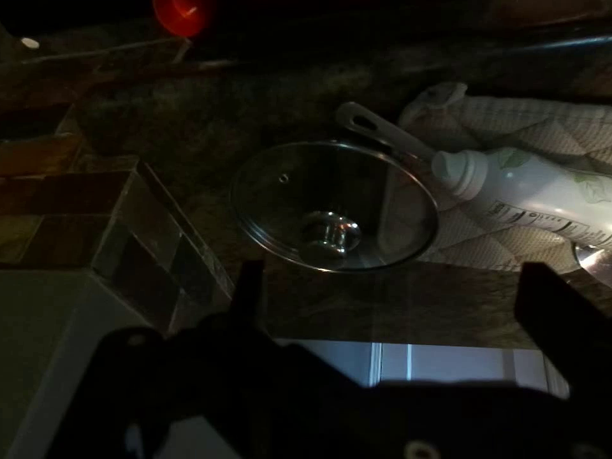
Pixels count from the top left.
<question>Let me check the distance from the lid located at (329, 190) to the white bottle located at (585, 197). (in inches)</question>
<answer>About 7.6 in</answer>
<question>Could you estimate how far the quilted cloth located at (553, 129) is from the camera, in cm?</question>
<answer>About 32.0 cm</answer>
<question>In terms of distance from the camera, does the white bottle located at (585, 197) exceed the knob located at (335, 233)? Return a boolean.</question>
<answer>False</answer>
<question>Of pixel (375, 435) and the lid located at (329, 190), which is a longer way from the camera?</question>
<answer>The lid located at (329, 190)</answer>
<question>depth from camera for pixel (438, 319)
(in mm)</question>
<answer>About 606 mm</answer>
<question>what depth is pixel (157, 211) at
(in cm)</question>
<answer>About 43.9 cm</answer>
